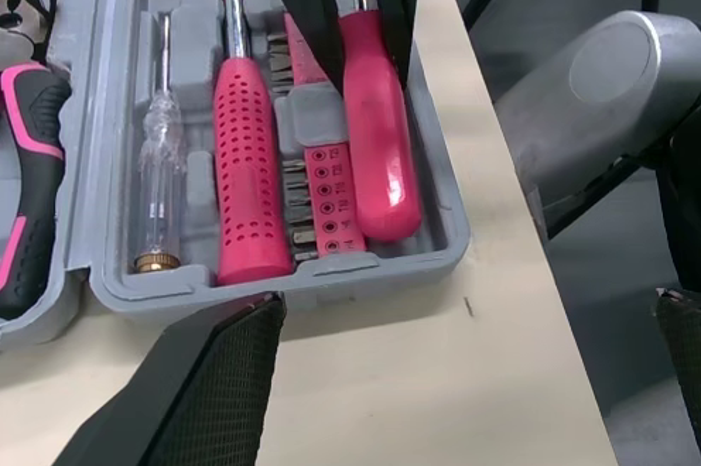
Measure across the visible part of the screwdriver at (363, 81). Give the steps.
Physical size ≈ 1.9 cm
Opposite edges: (344, 84), (397, 78)
Size in the image = √((397 − 344)² + (84 − 78)²) = 53 px
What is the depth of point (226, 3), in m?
0.25
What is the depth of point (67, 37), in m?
0.23
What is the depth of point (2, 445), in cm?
16.2
